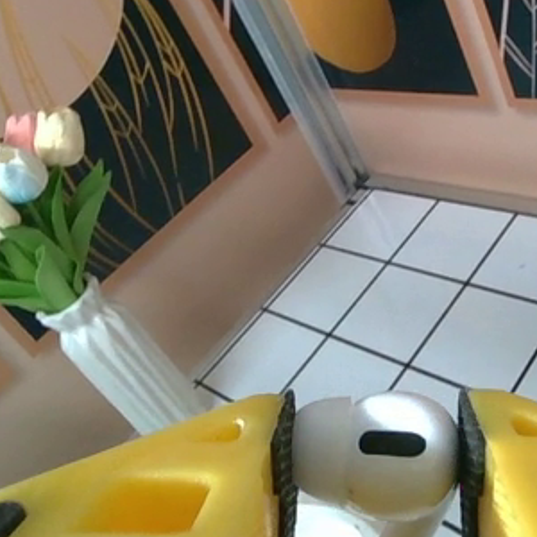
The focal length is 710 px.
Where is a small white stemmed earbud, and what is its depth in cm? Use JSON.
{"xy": [376, 457], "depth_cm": 8.9}
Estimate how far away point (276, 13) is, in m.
0.80
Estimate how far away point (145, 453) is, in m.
0.07
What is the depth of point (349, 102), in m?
0.85
